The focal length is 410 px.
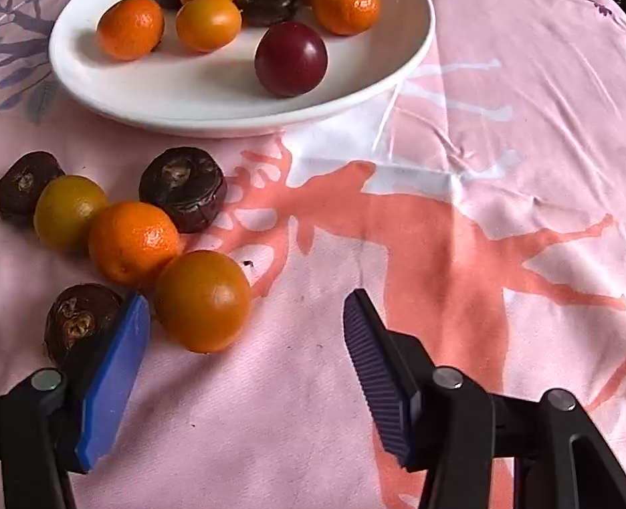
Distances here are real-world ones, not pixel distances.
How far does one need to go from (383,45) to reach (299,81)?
73mm

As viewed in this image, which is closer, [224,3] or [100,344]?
[100,344]

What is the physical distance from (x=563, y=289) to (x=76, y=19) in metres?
0.34

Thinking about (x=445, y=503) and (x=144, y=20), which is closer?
(x=445, y=503)

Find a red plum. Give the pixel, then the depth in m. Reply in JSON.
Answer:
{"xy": [290, 59], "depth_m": 0.187}

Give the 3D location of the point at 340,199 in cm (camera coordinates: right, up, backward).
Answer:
(1.3, 2.5, -18.9)

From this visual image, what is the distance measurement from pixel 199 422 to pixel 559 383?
0.487 ft

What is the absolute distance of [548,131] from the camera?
21.2 cm

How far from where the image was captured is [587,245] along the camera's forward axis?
7.01 inches

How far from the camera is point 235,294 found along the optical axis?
14.2 centimetres

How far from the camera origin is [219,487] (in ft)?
0.43

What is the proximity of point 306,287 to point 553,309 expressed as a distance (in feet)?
0.37

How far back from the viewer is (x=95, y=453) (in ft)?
0.22

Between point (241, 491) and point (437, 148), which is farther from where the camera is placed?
point (437, 148)

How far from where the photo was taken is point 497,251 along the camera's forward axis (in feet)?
0.58

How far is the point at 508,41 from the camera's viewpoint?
0.25 metres

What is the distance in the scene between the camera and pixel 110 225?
14.3cm

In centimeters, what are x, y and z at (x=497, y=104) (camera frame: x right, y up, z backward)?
(11.5, 8.5, -22.1)

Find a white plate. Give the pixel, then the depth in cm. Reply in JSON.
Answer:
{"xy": [182, 99], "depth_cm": 20.9}
